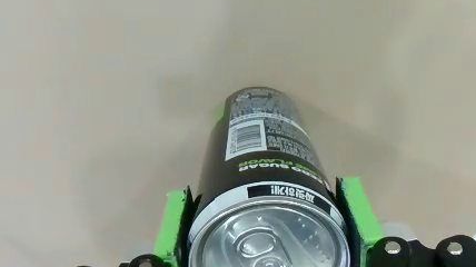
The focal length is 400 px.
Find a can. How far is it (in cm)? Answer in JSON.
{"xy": [268, 249], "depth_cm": 11.0}
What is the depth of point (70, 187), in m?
0.276
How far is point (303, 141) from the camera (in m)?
0.156
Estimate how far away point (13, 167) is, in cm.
27.2
